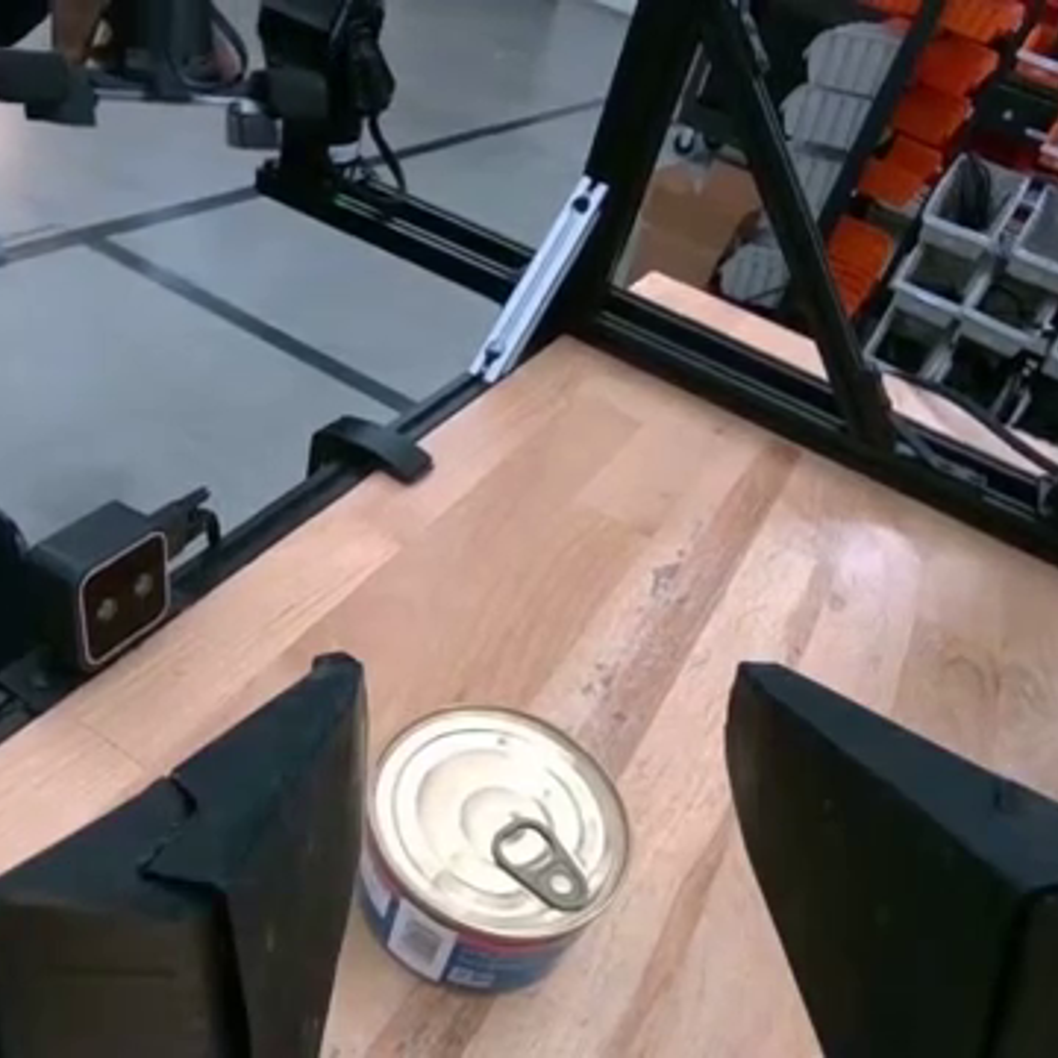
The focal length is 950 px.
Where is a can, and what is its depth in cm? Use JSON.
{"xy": [495, 850], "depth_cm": 28.6}
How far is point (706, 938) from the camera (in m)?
0.325
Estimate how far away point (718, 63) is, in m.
0.545
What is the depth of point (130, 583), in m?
0.344
